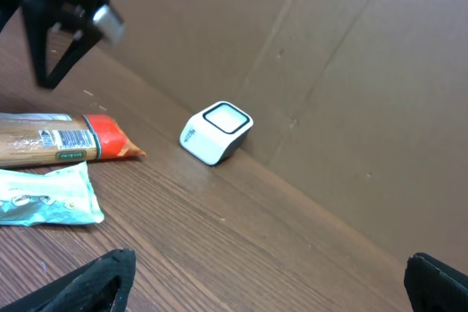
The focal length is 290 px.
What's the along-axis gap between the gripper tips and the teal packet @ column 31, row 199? 5.8 inches
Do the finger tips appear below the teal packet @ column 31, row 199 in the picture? yes
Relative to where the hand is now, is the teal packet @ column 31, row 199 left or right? left
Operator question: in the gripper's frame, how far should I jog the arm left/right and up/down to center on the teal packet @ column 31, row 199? left by 8.5 inches, down by 2.7 inches
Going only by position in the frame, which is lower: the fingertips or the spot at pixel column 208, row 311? the spot at pixel column 208, row 311
